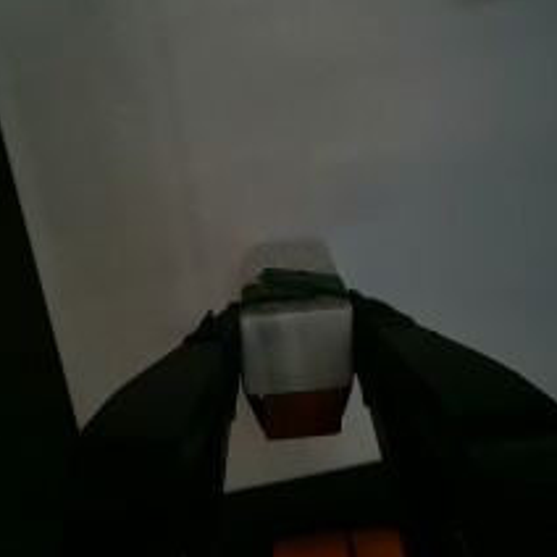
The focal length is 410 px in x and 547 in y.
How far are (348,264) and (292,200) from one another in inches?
1.41

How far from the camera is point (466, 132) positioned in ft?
0.62

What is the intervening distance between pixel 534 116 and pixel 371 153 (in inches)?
3.01

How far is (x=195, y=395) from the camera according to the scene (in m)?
0.09

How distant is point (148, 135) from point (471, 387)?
0.16m

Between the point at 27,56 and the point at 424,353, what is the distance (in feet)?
0.61

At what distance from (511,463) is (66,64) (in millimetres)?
195

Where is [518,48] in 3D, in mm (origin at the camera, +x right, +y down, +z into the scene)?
(108, -77, 182)

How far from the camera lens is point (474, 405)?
7.8 centimetres

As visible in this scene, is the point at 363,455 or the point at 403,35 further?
the point at 363,455

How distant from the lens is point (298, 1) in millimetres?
176

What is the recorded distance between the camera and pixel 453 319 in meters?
0.21

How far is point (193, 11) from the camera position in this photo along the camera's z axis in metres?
0.17

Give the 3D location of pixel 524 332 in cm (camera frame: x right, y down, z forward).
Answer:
(12.6, 2.1, 21.2)

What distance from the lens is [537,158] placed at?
7.62 inches

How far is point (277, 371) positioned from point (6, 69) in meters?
0.16

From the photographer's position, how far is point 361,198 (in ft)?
0.64

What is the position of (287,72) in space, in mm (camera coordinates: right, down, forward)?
(4, -69, 182)

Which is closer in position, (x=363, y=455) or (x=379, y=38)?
(x=379, y=38)

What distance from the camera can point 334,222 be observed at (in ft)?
0.65
